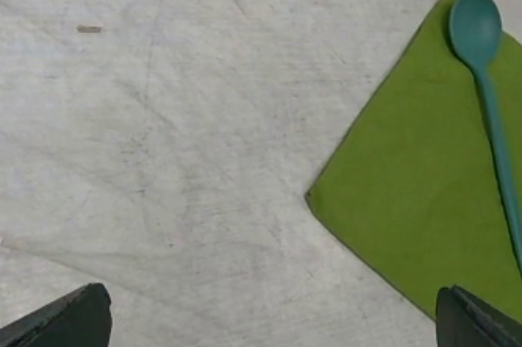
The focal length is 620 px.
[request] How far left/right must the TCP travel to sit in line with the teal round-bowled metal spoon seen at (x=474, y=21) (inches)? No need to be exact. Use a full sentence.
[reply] The left/right displacement of the teal round-bowled metal spoon seen at (x=474, y=21) relative to the tool tip is 4in to the right.
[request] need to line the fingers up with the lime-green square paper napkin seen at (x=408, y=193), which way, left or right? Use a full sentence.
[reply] The lateral correction needed for the lime-green square paper napkin seen at (x=408, y=193) is to the right.
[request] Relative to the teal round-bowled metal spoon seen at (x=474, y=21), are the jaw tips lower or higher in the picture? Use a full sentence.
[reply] In the picture, the jaw tips appear lower than the teal round-bowled metal spoon seen at (x=474, y=21).
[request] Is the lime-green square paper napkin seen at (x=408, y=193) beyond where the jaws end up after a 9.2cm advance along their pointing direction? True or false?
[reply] True
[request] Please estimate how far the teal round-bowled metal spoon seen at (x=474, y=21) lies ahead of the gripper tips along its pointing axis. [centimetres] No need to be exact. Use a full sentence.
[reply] Projected onto the approach axis, the distance from the fingertips to the teal round-bowled metal spoon seen at (x=474, y=21) comes to 26cm.
